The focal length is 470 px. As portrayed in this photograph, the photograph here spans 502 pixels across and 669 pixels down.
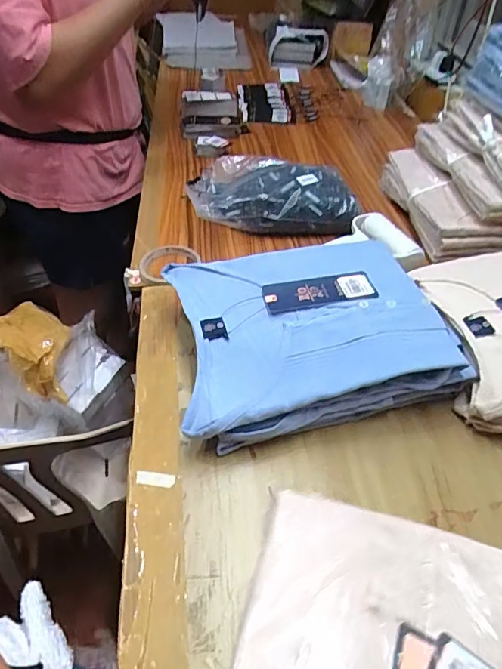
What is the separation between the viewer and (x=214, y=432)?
423mm

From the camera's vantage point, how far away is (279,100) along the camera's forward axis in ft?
3.660

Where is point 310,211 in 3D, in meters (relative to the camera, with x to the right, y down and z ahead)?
(0.088, -0.182, 0.702)

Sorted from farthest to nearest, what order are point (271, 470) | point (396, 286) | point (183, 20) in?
point (183, 20)
point (396, 286)
point (271, 470)

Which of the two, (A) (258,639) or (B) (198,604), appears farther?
(B) (198,604)

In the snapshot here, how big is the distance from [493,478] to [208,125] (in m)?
0.824

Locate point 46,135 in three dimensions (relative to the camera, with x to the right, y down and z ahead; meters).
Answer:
(-0.349, -0.340, 0.808)

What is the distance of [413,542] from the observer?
0.381m

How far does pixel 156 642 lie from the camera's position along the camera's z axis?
1.117 ft

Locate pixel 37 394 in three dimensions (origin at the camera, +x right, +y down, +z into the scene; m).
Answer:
(-0.357, 0.101, 0.791)

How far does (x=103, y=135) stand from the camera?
873 millimetres

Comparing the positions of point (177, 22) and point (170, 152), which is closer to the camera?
point (170, 152)

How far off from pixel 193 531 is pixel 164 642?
0.266ft

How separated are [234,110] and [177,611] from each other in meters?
1.012

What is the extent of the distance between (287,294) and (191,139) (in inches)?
22.88

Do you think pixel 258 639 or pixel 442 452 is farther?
pixel 442 452

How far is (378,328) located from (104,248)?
72.8 centimetres

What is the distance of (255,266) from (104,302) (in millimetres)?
673

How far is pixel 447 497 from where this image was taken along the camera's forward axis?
17.02 inches

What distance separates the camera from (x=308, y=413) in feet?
1.478

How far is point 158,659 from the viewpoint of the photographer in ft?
1.094

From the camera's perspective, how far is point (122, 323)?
1.198m

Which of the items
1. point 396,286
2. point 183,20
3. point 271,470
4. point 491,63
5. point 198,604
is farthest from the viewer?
point 183,20
